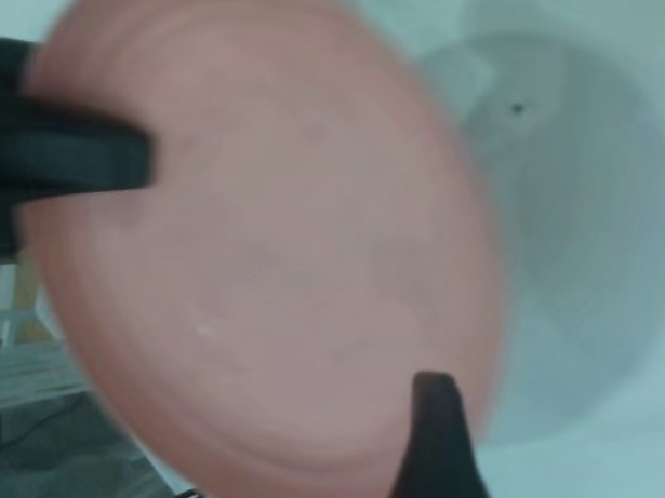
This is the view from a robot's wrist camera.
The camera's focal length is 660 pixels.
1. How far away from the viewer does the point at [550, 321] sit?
28.9 centimeters.
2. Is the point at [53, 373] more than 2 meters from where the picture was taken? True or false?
False.
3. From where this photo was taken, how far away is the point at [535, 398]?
29.5 centimeters.
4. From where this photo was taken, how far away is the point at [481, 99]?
30.8 centimeters.
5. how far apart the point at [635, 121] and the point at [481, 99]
7.1 centimeters.
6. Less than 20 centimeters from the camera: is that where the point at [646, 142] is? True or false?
False.
